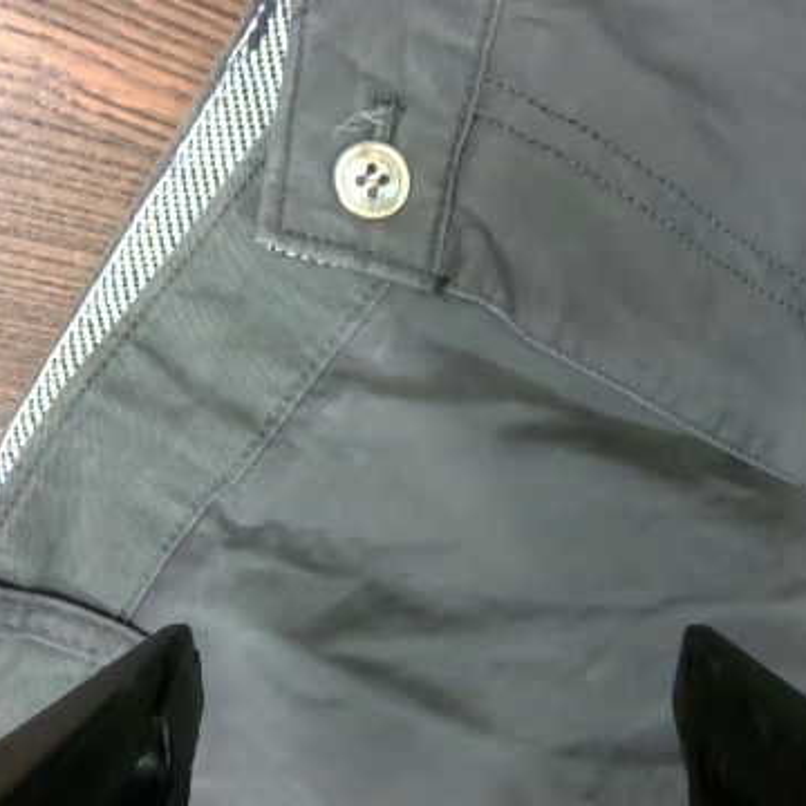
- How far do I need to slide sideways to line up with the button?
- 1.5 cm left
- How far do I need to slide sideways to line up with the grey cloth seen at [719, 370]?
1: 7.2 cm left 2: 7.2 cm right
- 2
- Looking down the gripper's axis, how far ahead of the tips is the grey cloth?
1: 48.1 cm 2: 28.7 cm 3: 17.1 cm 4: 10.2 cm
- 4
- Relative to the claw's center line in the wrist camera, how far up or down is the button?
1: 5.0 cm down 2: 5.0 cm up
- 2
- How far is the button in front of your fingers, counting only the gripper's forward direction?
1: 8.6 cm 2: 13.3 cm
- 1
